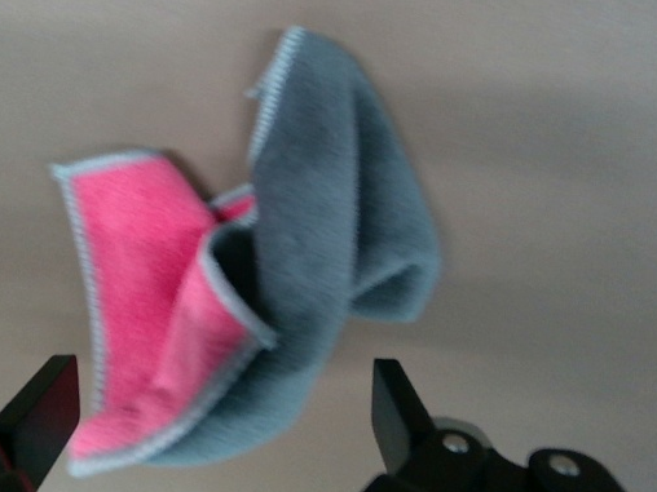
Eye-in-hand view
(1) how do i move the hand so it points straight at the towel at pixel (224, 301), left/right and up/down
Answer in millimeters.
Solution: Along its own axes, the gripper should go toward the towel at pixel (224, 301) by 2 mm to the left and 20 mm up.
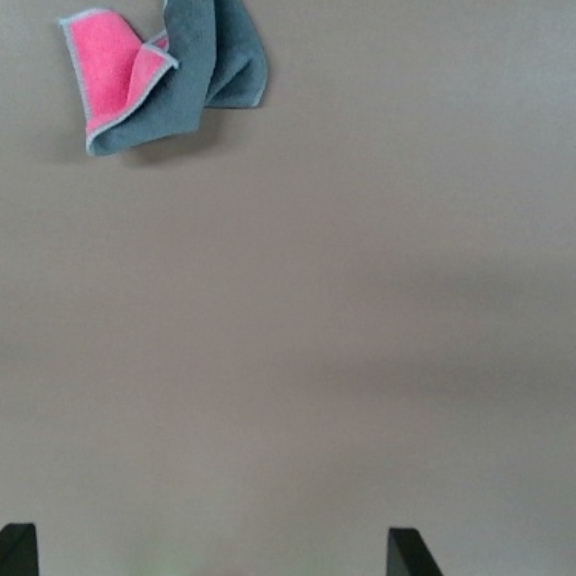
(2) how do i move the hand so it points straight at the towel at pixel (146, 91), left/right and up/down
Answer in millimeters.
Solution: Along its own axes, the gripper should go toward the towel by 68 mm to the left and 198 mm up.
